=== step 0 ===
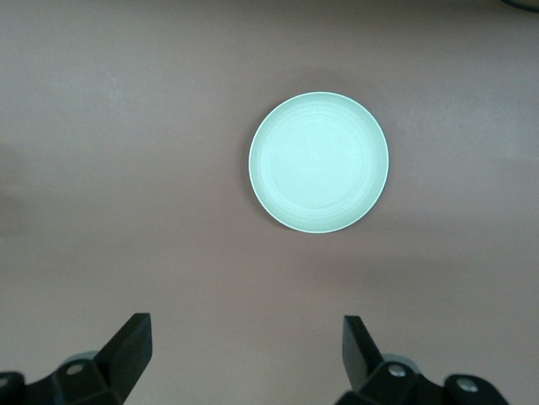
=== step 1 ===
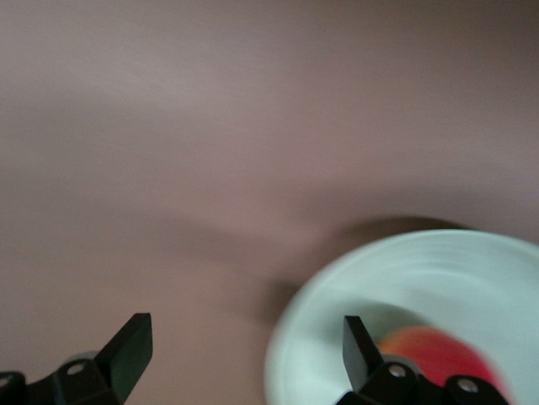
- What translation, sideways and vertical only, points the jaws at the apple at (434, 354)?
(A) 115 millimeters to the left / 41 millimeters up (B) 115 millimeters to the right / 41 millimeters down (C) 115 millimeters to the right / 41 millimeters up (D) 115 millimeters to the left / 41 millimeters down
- (B)
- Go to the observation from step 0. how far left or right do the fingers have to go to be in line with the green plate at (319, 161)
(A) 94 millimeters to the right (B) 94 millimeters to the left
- (A)
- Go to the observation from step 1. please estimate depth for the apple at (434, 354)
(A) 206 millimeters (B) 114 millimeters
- (A)
